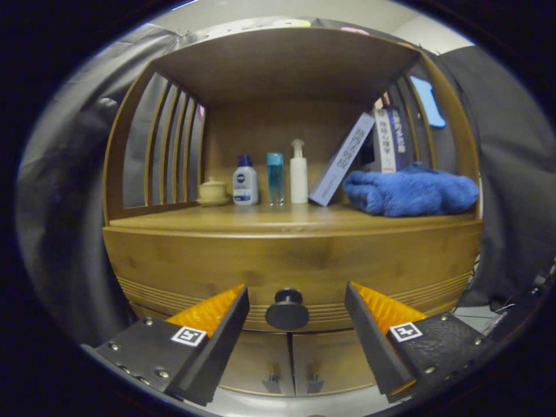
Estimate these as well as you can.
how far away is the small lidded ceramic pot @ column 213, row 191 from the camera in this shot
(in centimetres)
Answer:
~45.0 cm
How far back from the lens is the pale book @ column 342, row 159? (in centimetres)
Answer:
~34.0 cm
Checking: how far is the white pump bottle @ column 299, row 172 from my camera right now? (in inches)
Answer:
~18.2 in
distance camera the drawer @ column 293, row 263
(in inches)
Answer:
~6.4 in
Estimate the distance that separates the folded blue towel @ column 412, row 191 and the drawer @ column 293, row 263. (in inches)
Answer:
~6.3 in
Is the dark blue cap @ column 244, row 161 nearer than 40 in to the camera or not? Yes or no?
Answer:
yes
